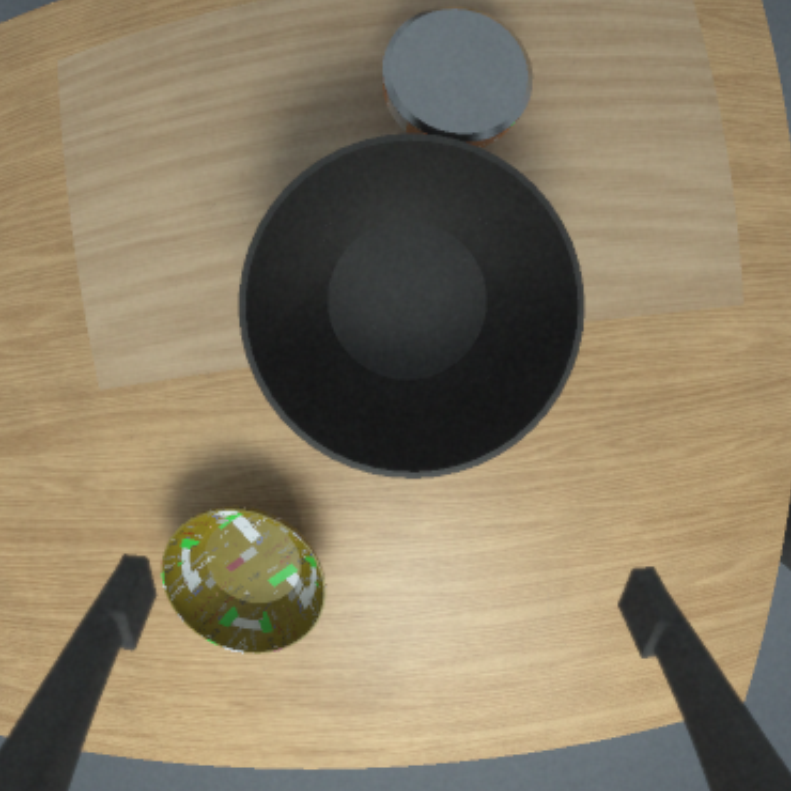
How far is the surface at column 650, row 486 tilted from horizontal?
0°

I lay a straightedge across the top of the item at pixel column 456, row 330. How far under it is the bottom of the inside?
0.079 meters

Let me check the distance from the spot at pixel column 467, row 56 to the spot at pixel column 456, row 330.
0.160 meters

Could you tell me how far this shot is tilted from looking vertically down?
12°

